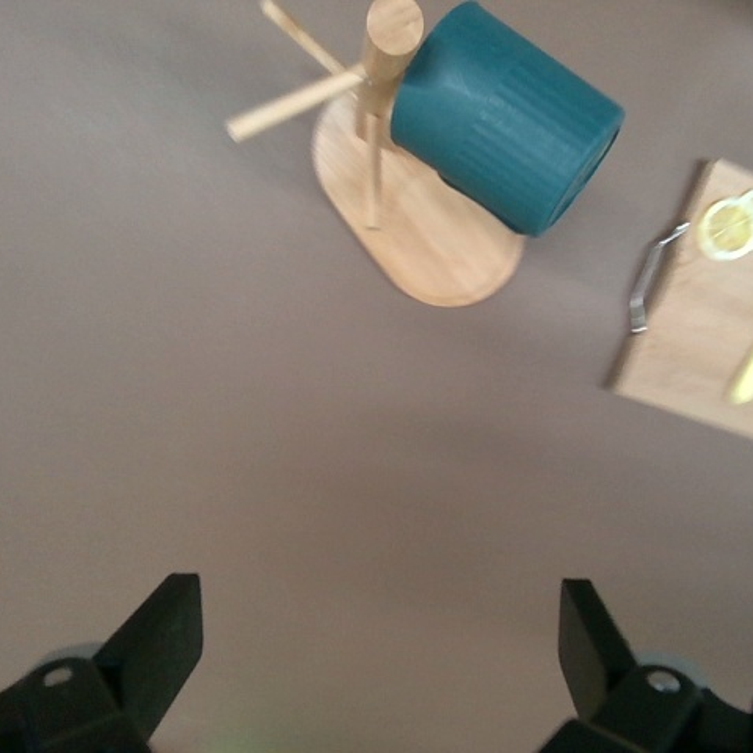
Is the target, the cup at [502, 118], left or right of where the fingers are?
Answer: Right
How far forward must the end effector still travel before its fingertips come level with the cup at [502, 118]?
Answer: 14.1cm
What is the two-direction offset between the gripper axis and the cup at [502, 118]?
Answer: Right: 4.9cm, up: 17.7cm
